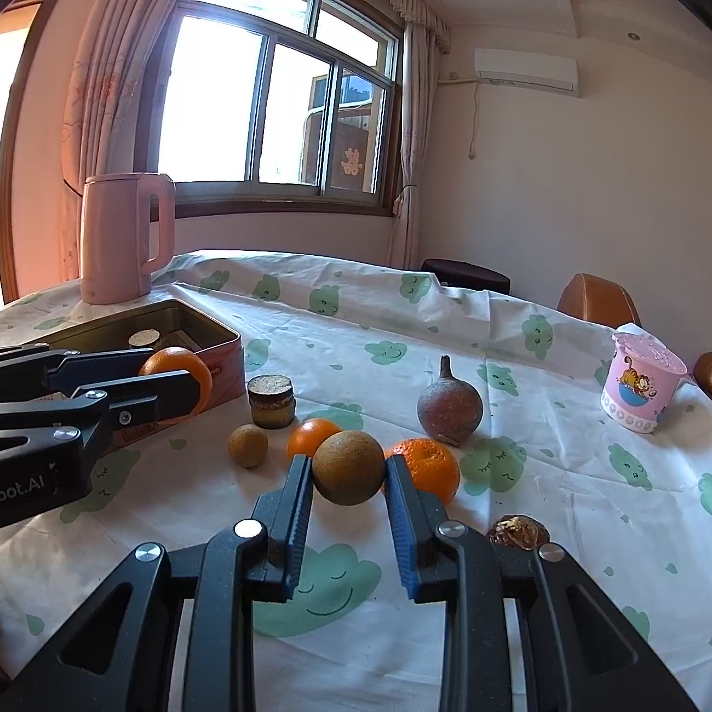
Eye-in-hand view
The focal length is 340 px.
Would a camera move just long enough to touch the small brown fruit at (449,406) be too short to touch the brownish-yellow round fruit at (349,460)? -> No.
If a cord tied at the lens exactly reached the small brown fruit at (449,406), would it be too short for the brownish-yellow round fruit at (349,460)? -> No.
